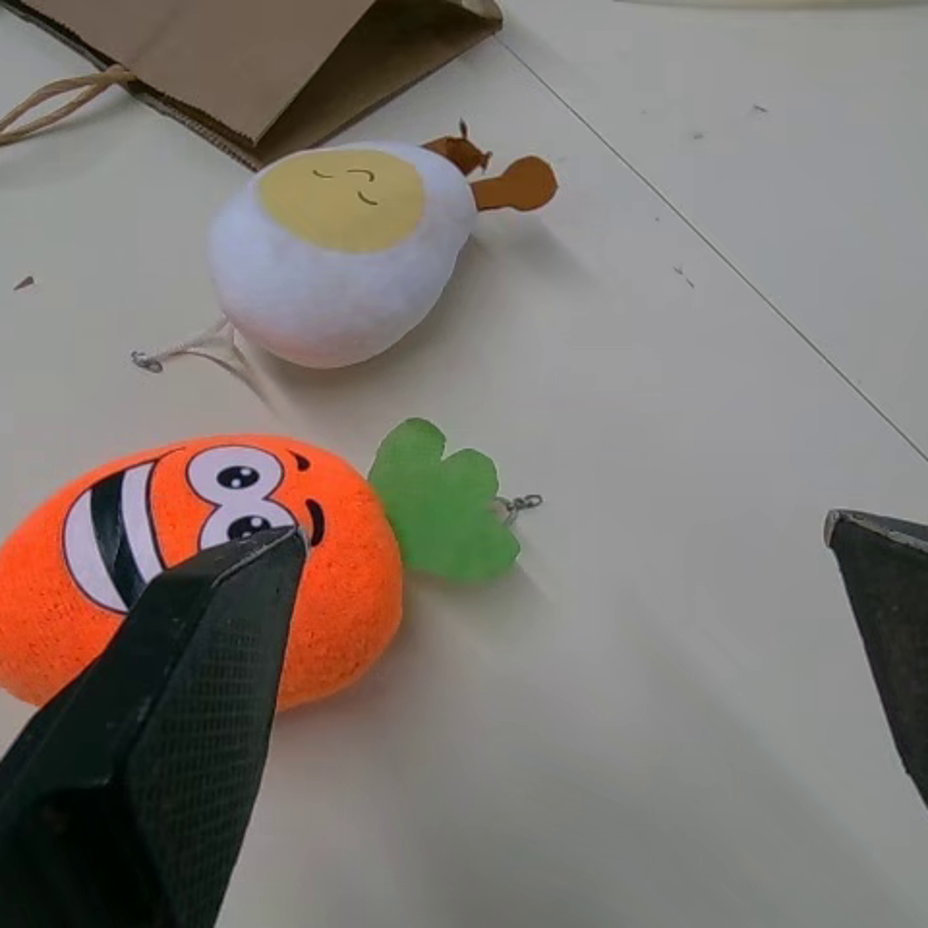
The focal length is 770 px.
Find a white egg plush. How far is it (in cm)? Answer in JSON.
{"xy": [335, 250], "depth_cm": 21.3}
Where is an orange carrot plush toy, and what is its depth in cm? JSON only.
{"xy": [58, 588], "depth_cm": 15.2}
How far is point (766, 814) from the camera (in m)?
0.183
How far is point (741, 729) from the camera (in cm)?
19.5
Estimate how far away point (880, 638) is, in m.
0.090
